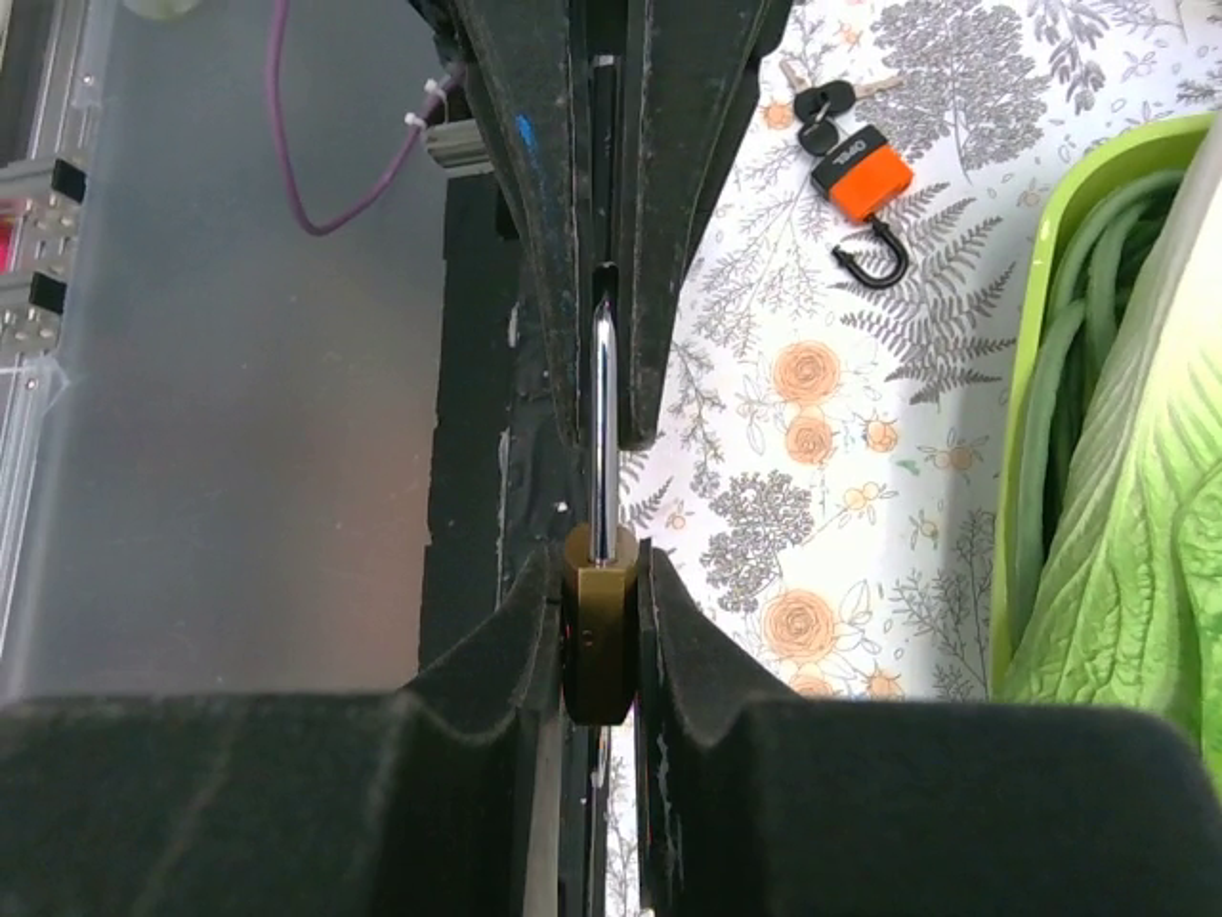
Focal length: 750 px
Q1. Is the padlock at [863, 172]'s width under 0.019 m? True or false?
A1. false

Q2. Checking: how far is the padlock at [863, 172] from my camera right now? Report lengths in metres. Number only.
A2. 0.433

